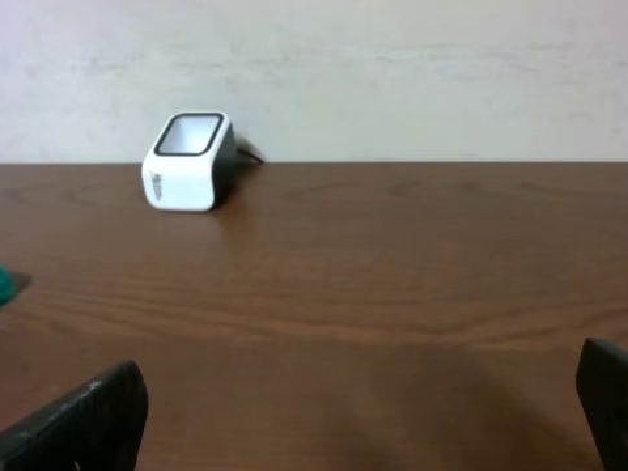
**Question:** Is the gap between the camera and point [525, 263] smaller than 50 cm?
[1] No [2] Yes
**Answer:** 2

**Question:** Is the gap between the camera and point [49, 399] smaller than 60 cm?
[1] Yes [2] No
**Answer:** 1

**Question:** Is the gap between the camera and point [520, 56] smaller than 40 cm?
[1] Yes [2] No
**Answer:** 2

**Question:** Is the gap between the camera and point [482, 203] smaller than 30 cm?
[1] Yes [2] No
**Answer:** 2

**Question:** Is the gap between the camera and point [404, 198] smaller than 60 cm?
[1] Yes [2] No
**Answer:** 1

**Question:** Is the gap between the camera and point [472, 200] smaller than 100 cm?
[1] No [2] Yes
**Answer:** 2

